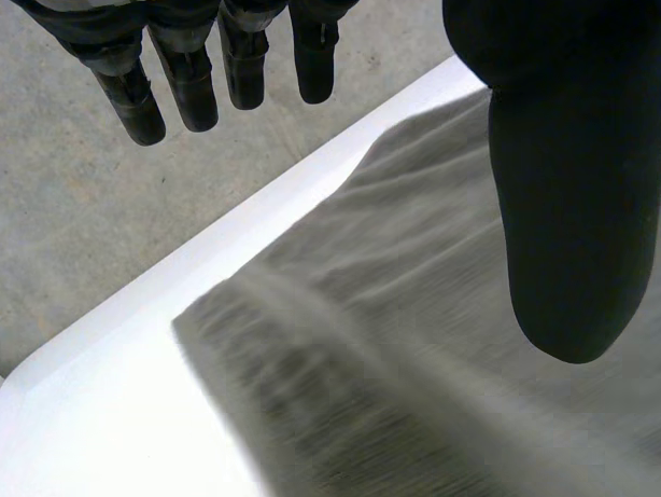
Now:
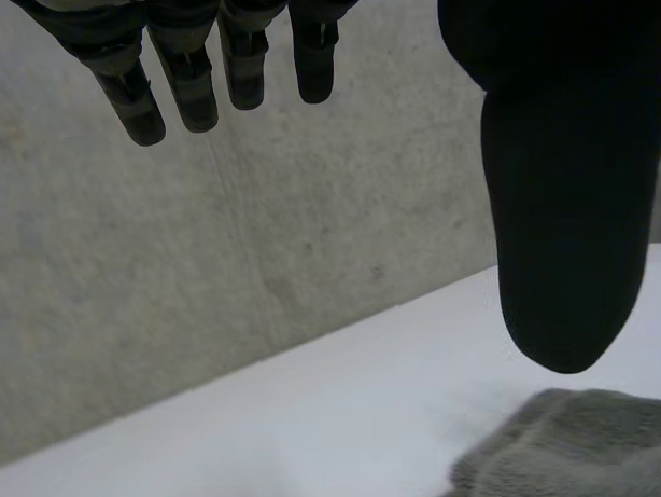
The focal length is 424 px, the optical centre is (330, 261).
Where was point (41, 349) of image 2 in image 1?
[95, 199]
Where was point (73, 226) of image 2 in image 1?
[75, 76]
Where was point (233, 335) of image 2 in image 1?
[255, 152]
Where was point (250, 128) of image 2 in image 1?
out of view
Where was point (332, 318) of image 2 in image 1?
[341, 117]
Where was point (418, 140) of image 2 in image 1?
out of view
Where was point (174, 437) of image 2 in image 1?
[236, 236]
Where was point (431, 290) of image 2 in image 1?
[429, 69]
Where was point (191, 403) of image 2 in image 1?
[239, 215]
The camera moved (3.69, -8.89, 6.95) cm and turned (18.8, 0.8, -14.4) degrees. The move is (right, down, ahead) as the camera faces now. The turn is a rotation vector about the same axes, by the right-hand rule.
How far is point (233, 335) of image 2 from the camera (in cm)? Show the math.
Match in image 1: (255, 152)
Lens distortion: small
Without the rotation = (255, 152) rotated by (-18.8, -0.8, 14.4) degrees = (263, 277)
Disparity in y = 277 - 335 = -58 px
Pixels from centre = 277 - 261 = 16 px
Depth = (focal length * move down - pixels from centre * move ahead) / disparity = (424 * (-8.89) - 16 * 6.95) / (-58) = (-3769.36 - 111.2) / (-58) = -3880.56 / (-58) = 66.9 cm
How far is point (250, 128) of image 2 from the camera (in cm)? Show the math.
Match in image 1: out of view, so can't triangulate
Estimated depth: about 65.5 cm
